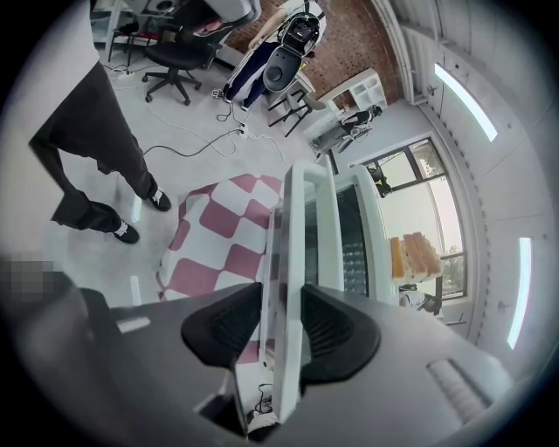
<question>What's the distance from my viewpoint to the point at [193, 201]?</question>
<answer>26.0cm</answer>
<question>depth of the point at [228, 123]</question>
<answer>120.4cm</answer>
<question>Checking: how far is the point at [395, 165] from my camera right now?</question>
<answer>234.8cm</answer>
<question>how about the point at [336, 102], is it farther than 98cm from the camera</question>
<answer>yes</answer>
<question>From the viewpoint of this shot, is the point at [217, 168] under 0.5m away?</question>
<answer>no</answer>
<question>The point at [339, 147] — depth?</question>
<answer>293.3cm</answer>
